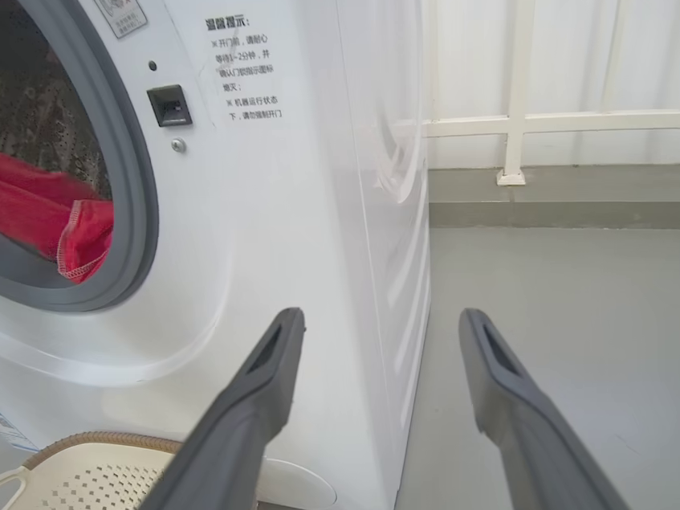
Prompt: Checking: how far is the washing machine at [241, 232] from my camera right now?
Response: The depth is 24.9 cm.

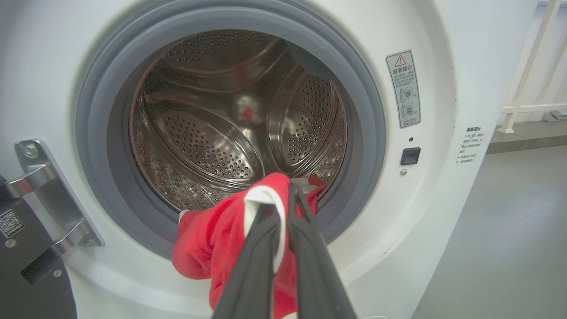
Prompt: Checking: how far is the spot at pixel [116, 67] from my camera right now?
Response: The depth is 17.3 cm.

